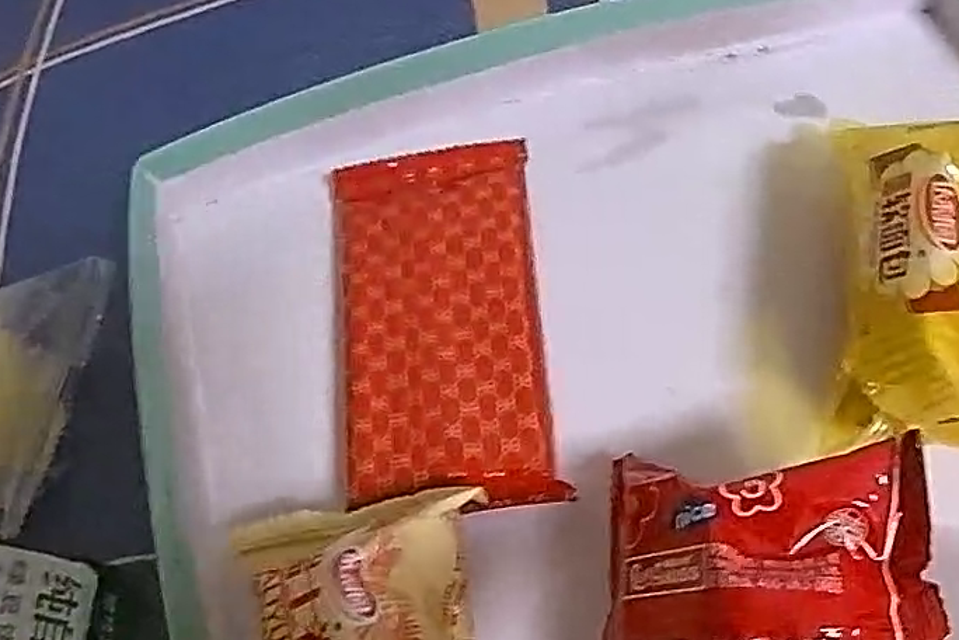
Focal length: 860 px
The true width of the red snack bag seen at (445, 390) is 55 mm.
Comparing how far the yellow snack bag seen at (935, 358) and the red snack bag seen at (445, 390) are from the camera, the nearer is the yellow snack bag.
